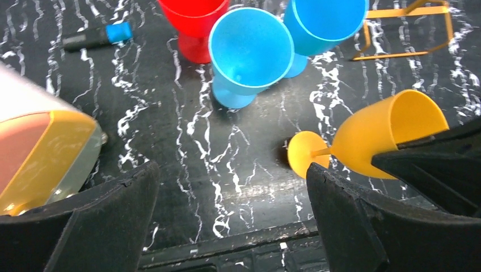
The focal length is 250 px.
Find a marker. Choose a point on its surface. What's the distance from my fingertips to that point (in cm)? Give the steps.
Where the fingertips would meet: pixel (232, 167), depth ≈ 14.9 cm
Marker: pixel (101, 36), depth ≈ 37.2 cm
Ahead = object depth − fingertip depth = 37.2 − 14.9 = 22.3 cm
Right of the fingertips ≈ -20.5 cm
Down from the fingertips ≈ -17.4 cm
Total distance = √(ahead² + right² + down²) = √(22.3² + (-20.5)² + (-17.4)²) = 34.9 cm
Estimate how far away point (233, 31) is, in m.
0.277
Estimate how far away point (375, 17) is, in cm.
43.5
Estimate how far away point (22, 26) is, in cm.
37.5
